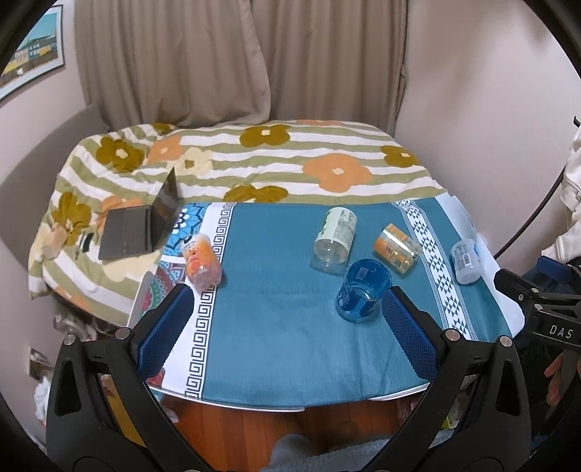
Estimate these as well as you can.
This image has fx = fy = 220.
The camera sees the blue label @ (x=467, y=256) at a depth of 329mm.
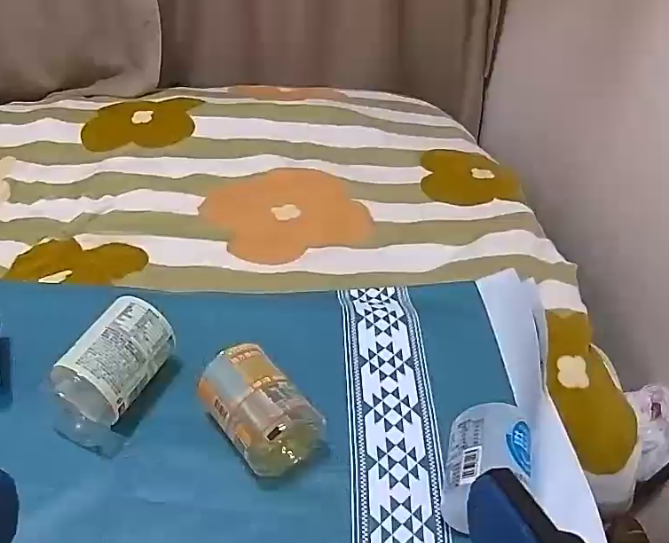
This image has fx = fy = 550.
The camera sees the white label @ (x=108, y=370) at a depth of 353mm.
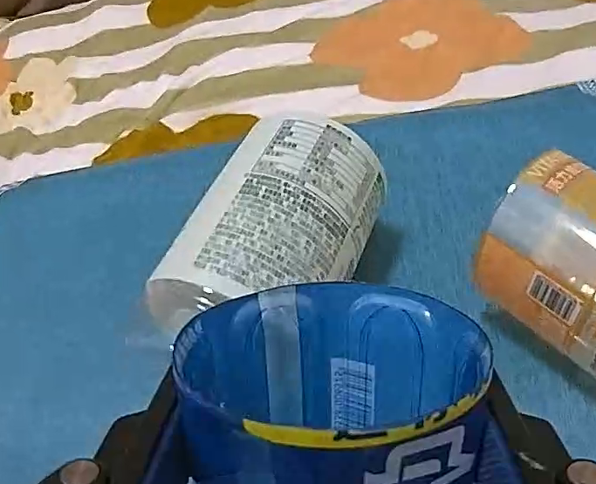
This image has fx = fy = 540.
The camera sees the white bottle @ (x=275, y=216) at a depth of 168mm.
